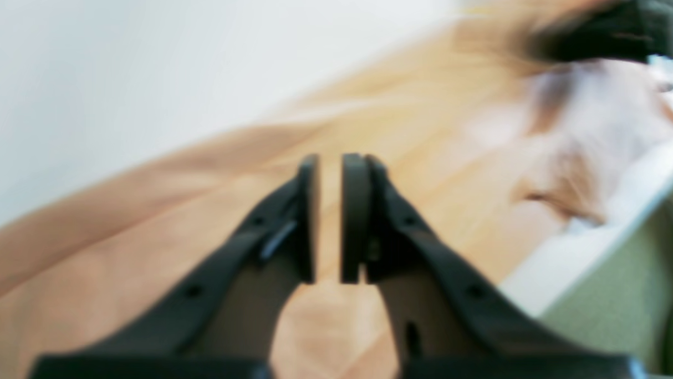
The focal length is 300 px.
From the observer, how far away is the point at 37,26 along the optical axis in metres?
0.182

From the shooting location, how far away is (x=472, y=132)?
0.824 ft

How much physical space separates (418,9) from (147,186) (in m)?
0.257

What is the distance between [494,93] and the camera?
0.266 m

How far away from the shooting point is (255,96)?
210mm

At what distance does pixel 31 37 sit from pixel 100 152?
0.274 feet

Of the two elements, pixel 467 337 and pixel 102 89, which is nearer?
pixel 467 337

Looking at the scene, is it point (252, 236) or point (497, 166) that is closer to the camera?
point (252, 236)

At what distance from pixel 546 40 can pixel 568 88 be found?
0.051m

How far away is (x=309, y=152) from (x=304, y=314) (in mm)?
106

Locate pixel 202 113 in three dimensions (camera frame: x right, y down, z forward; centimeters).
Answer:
(-8.8, -4.9, 19.7)

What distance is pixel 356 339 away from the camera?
0.191 metres

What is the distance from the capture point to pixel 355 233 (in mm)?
94

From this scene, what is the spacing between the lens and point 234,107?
0.204 metres

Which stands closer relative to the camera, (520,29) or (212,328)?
(212,328)

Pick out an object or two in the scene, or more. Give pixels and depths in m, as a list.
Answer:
- T-shirt (143, 212): 0.176 m

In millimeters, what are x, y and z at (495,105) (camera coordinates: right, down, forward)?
(140, -74, 264)

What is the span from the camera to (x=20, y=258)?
15.3cm
